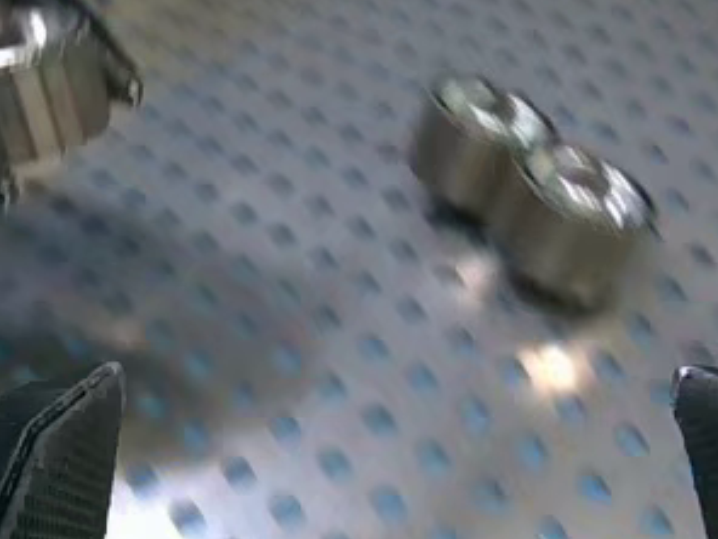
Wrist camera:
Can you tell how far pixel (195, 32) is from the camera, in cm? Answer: 34.6
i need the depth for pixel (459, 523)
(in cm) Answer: 20.4
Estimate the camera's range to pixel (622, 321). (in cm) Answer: 24.6
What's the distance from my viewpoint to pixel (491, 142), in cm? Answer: 26.2
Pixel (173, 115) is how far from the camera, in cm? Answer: 31.3
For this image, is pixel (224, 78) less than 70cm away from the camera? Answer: yes
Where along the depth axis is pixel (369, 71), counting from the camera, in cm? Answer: 33.0
